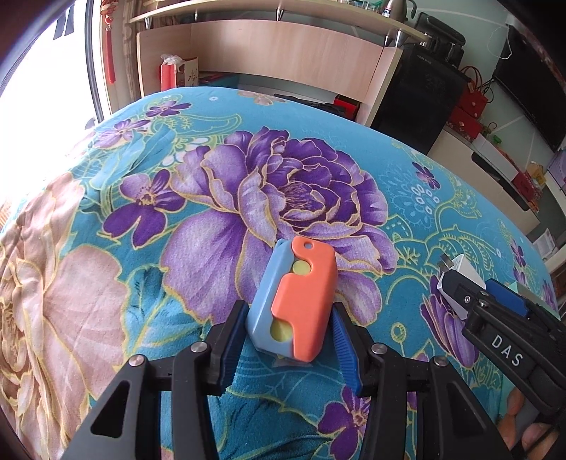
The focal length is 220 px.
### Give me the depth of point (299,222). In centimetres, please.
approx. 15.6 cm

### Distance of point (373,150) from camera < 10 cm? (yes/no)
no

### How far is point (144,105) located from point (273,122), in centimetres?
approx. 21.7 cm

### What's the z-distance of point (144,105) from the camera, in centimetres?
approx. 22.8 cm

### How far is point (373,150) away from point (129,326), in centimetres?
approx. 29.2 cm

